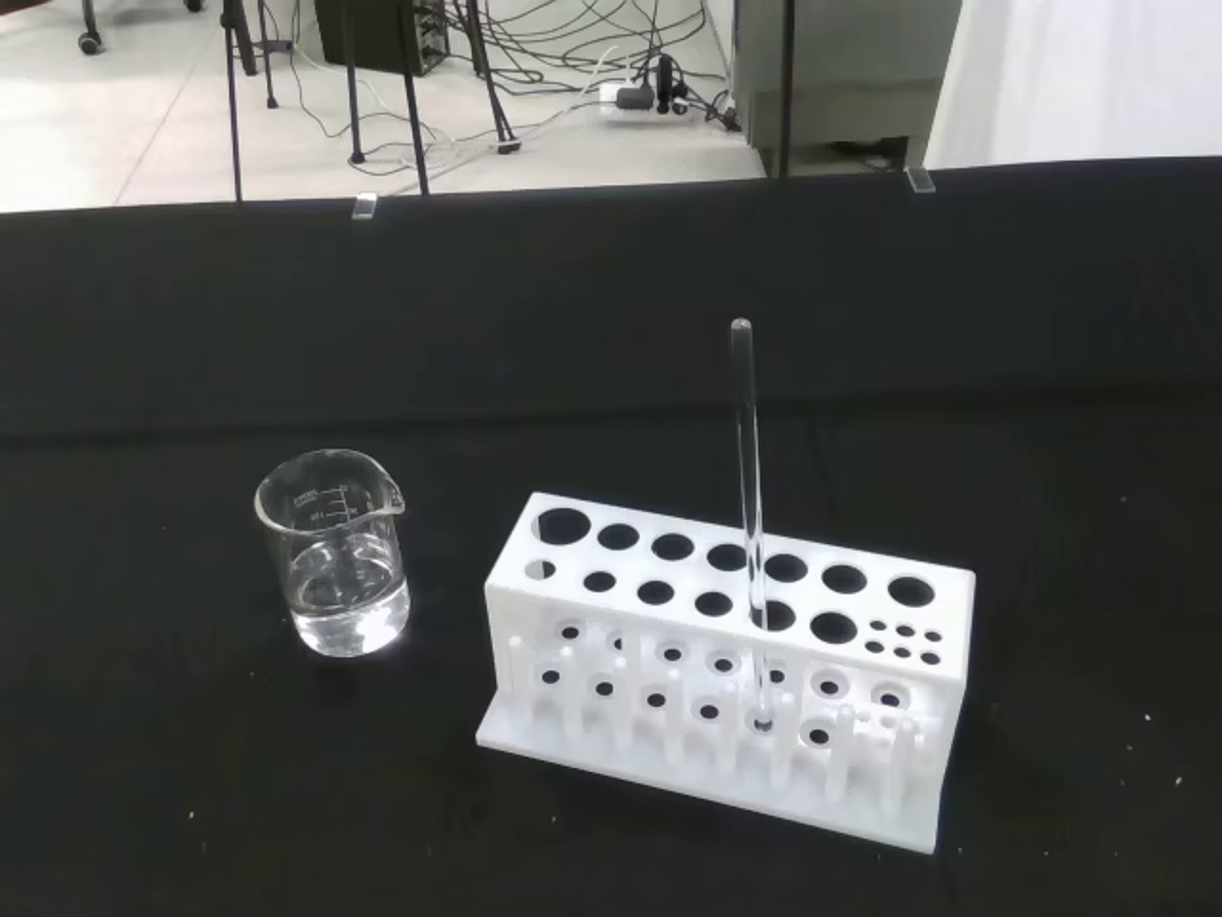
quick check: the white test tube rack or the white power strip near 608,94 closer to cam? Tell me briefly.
It looks like the white test tube rack is nearer.
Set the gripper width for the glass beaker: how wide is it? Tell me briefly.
Probably around 2.4 inches.
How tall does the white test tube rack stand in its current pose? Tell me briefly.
Its top is 3.6 inches up.
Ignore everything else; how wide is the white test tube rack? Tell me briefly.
Something like 4.8 inches.
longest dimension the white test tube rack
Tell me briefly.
Best guess, 8.9 inches.
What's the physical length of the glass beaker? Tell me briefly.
Best guess, 4.5 inches.
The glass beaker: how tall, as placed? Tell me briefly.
It's 3.8 inches tall.
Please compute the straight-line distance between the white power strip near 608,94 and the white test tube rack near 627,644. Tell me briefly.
The distance is about 103.0 inches.
